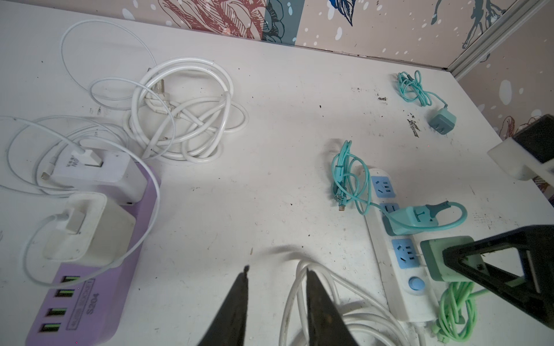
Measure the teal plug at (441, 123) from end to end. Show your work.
Physical size ~ 4.9 cm
Endpoints: (436, 130), (451, 113)
Size in pixels = sqrt((451 - 436)**2 + (130 - 113)**2) = 23 px
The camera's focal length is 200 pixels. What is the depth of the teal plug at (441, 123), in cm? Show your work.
Distance from the camera = focal length * physical size / size in pixels = 200 * 4.9 / 23 = 42.6 cm
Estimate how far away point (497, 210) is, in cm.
38.0
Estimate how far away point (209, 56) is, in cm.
38.3
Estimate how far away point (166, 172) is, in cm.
26.1
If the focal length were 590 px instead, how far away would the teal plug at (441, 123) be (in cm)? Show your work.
Distance from the camera = focal length * physical size / size in pixels = 590 * 4.9 / 23 = 125.7 cm
